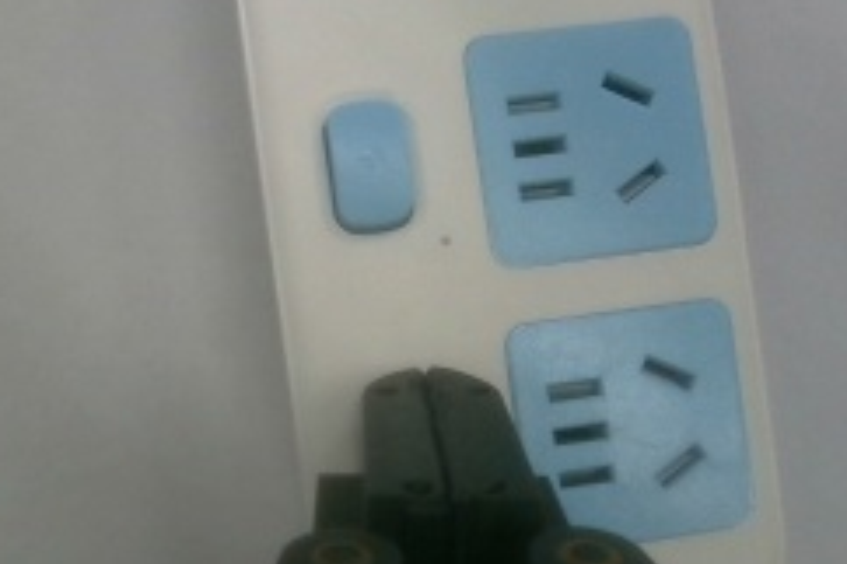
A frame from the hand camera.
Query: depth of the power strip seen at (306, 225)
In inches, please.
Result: 4.2
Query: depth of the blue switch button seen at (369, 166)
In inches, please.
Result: 4.2
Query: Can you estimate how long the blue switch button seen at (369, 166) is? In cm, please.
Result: 1.9
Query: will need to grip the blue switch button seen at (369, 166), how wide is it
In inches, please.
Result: 0.4
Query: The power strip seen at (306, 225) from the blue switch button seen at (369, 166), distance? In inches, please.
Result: 0.5
